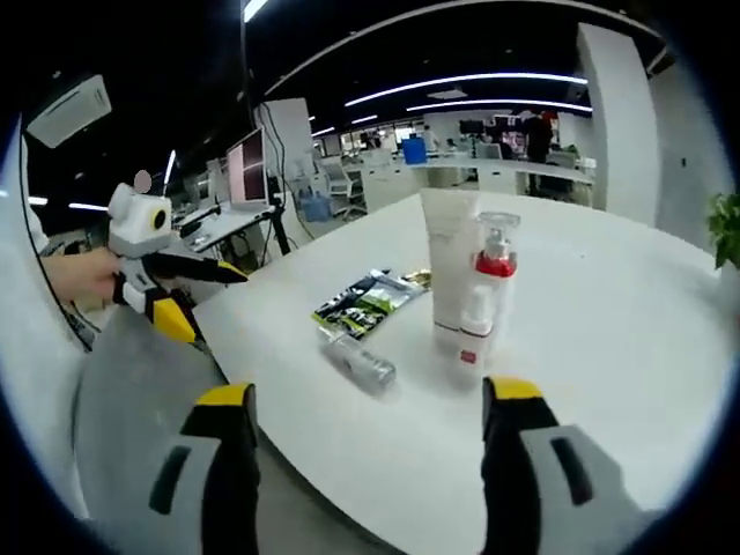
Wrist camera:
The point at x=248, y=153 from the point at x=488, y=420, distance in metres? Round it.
0.81
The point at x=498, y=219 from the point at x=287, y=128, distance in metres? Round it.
4.73
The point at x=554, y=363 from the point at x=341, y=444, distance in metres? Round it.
0.25
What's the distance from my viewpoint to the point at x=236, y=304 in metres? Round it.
0.46
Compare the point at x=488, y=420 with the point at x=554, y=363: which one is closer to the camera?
point at x=488, y=420
